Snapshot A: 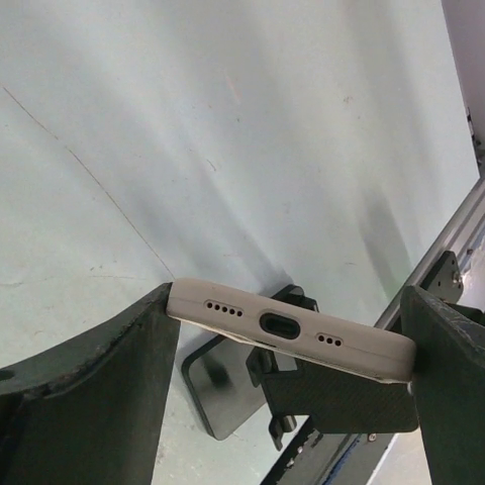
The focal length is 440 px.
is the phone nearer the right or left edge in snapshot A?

right

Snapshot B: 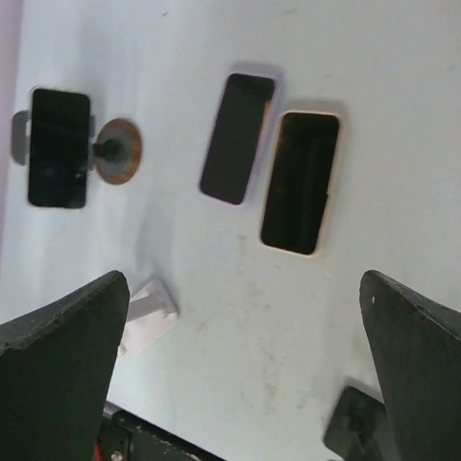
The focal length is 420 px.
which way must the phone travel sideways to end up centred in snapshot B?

right

